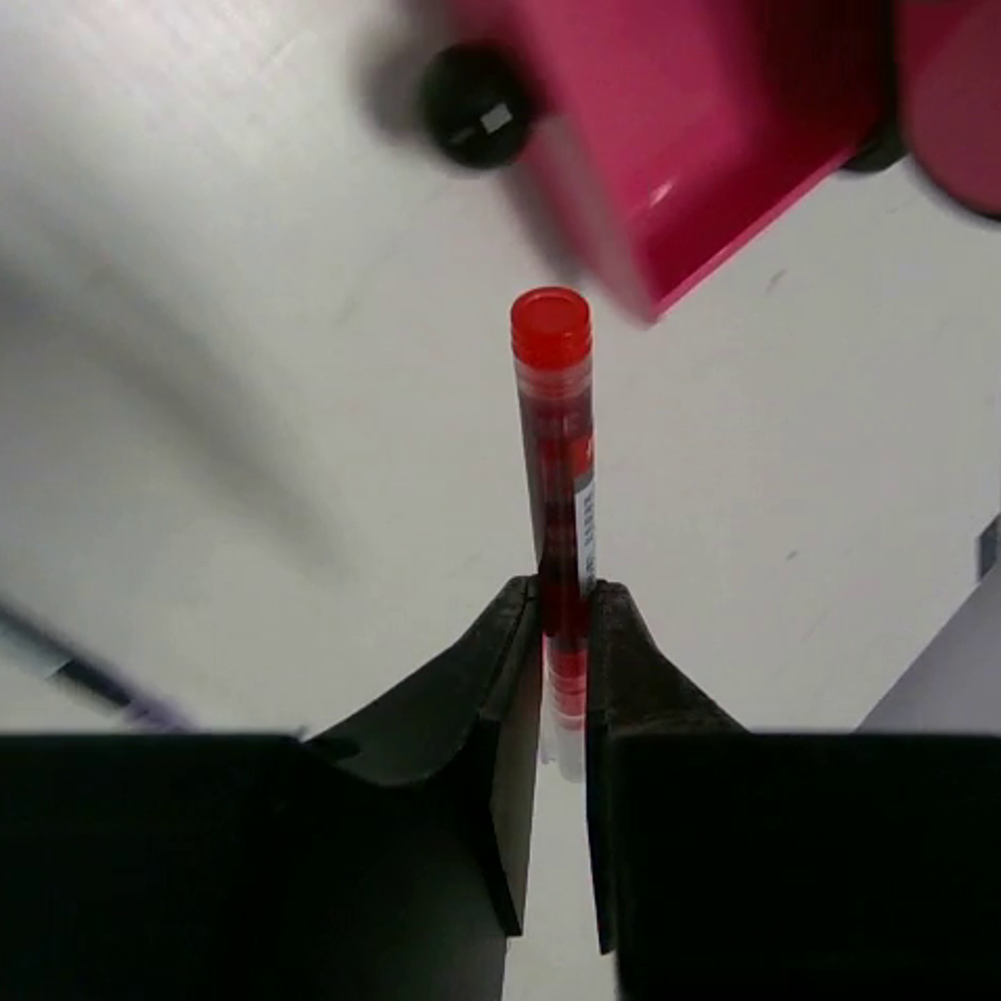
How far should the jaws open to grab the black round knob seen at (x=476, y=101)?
1.0 inches
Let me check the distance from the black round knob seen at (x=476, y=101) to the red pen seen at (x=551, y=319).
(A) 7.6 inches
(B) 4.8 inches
B
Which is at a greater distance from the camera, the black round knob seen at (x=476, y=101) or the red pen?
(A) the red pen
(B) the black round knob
B
